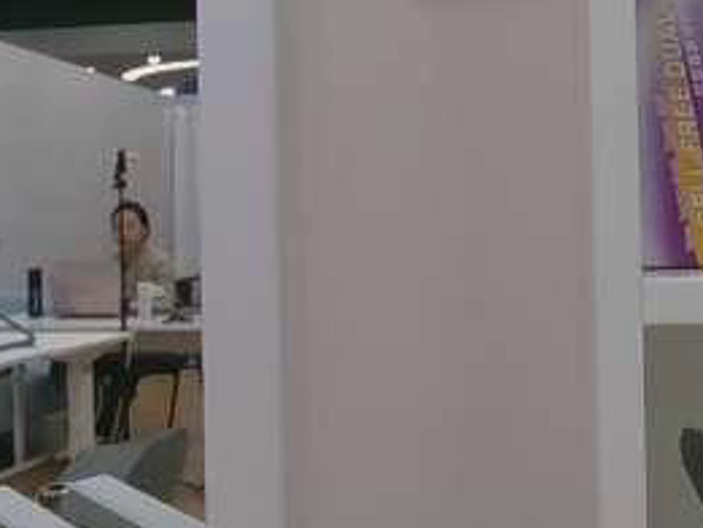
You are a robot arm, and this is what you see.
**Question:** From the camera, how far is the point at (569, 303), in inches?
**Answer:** 25.6 in

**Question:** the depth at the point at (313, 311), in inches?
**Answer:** 26.9 in

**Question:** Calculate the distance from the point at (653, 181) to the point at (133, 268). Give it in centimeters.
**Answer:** 392.7 cm

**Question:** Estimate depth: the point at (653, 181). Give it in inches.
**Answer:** 18.1 in

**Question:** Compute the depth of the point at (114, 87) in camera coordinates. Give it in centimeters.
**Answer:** 589.6 cm

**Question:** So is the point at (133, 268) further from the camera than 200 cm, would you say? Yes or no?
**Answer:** yes

